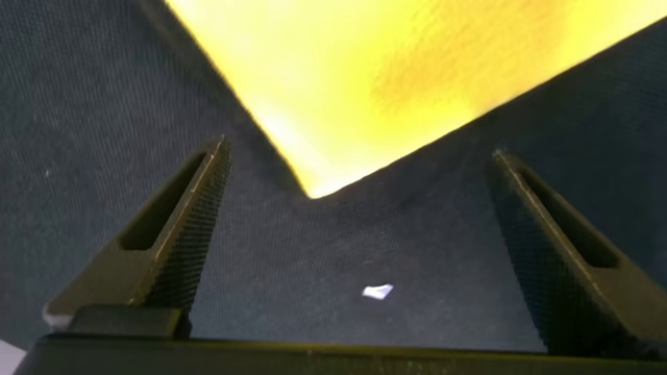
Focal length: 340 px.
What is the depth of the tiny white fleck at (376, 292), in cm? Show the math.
Actual span ≈ 1.7 cm
Edge pixels: (362, 294), (391, 291)
Span in pixels = √((391 - 362)² + (294 - 291)²) = 29 px
Depth = focal length · actual span / span in pixels = 340 · 1.7 / 29 = 19.9 cm
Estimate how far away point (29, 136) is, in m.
0.153
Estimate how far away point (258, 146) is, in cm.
14.8
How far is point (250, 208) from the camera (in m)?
0.166
